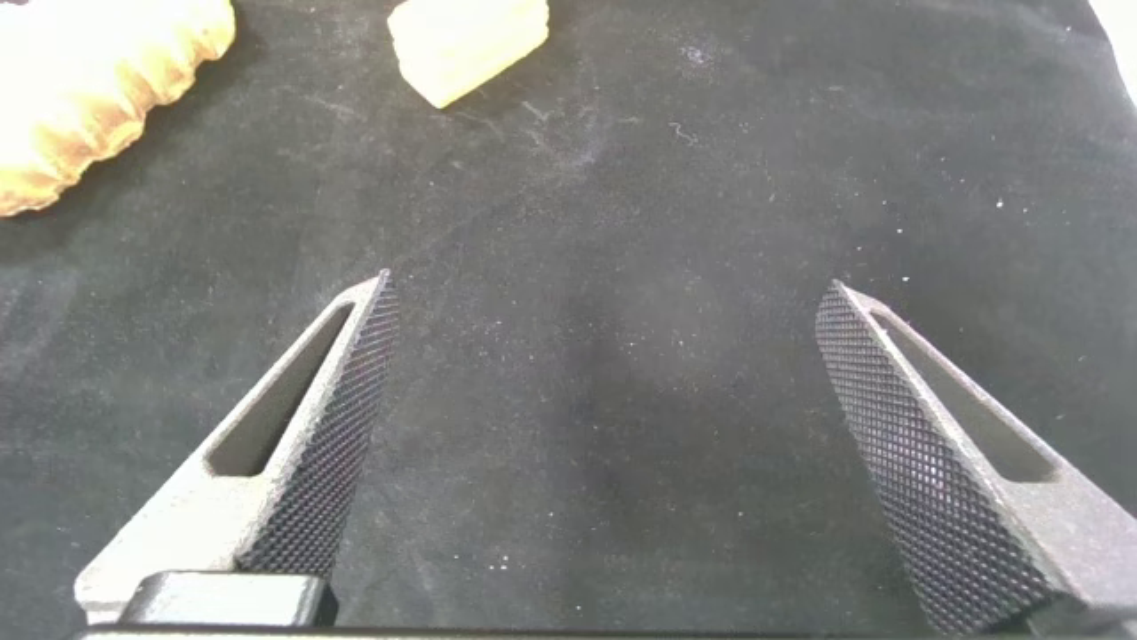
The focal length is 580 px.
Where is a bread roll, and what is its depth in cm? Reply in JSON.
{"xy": [98, 89], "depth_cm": 21.9}
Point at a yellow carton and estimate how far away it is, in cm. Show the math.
Position in the image: (466, 41)
Edges: (395, 54), (528, 54)
Span in pixels = 528 − 395 = 133 px
Actual span ≈ 5.6 cm
Depth = focal length × actual span ÷ span in pixels = 580 × 5.6 ÷ 133 = 24.4 cm
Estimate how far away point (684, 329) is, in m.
0.203
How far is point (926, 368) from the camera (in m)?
0.099
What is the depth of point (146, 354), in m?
0.202
